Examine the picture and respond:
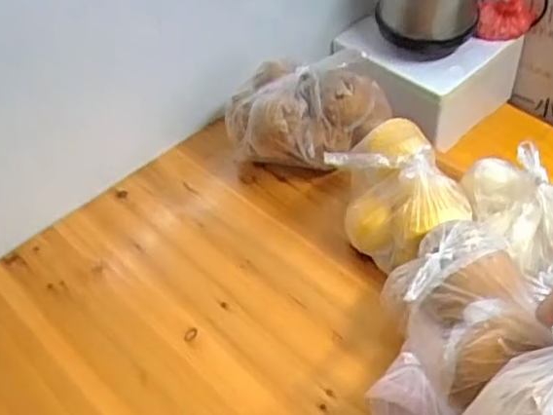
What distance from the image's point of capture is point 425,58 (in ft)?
3.62

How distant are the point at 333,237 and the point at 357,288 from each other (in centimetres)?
11.1

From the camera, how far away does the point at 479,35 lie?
107.6 cm

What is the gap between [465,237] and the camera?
0.71m

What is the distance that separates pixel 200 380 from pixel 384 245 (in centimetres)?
28.9

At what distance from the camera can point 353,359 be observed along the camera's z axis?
0.77m

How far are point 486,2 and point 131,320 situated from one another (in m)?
0.74

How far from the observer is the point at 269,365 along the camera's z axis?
0.80m

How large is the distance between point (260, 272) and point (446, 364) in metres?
0.48

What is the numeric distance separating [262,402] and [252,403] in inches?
0.46

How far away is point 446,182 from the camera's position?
0.79 meters

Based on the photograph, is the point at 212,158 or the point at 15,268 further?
the point at 212,158

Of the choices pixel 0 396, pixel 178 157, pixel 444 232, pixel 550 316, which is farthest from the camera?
pixel 178 157

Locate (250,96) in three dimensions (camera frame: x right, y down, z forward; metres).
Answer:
(-0.038, -0.165, 0.950)

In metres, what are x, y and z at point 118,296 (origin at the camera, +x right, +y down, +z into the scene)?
(-0.219, 0.124, 0.892)

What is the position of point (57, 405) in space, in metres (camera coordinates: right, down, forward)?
(-0.265, 0.241, 0.786)

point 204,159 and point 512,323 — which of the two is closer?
point 512,323

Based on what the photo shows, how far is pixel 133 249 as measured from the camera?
945 millimetres

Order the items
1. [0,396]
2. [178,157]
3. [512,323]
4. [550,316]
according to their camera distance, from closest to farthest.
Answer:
[550,316]
[512,323]
[0,396]
[178,157]

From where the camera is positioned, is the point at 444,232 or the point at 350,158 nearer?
the point at 444,232

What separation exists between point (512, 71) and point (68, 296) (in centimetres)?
85.6

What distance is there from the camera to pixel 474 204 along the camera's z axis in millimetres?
814

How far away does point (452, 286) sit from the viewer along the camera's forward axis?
0.46 m
